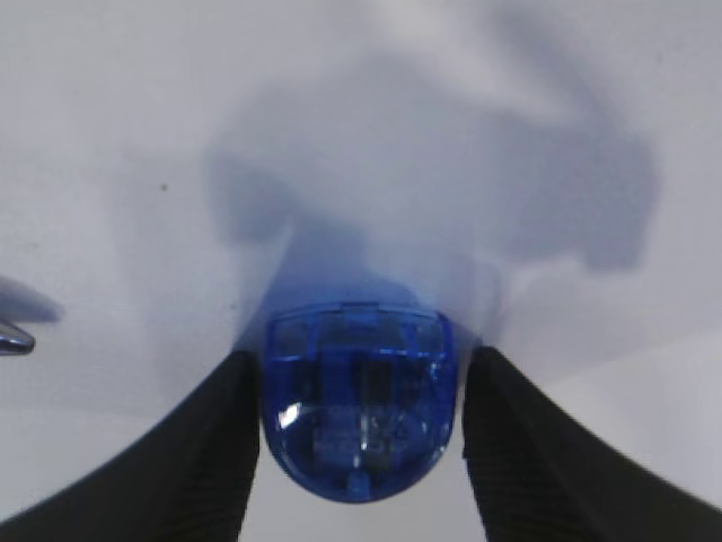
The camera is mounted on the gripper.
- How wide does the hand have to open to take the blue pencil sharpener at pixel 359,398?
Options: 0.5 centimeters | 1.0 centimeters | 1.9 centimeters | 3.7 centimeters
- 3.7 centimeters
